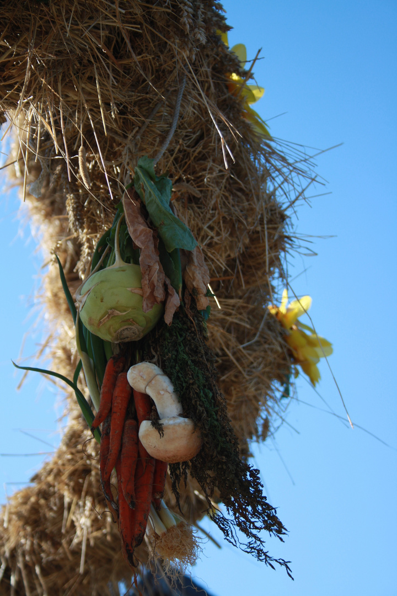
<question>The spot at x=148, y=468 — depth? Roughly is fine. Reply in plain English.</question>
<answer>It's roughly 0.98 meters from the lens.</answer>
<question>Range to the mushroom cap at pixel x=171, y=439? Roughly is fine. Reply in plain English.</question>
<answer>About 0.92 meters.</answer>
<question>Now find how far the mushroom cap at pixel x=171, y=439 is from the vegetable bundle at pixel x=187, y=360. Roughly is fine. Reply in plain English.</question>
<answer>0.11 meters</answer>
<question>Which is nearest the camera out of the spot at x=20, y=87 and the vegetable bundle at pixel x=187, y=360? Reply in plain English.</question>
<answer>The vegetable bundle at pixel x=187, y=360, it seems.</answer>
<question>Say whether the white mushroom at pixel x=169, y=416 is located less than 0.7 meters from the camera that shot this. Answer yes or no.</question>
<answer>No.</answer>
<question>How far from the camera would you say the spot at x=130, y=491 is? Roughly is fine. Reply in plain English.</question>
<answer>The camera is 0.95 meters from the spot at x=130, y=491.</answer>
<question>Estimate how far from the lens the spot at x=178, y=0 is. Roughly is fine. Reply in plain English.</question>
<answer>It's roughly 1.28 meters from the lens.</answer>
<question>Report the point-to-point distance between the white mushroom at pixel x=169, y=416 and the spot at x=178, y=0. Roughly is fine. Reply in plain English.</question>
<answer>Somewhere around 0.70 meters.</answer>
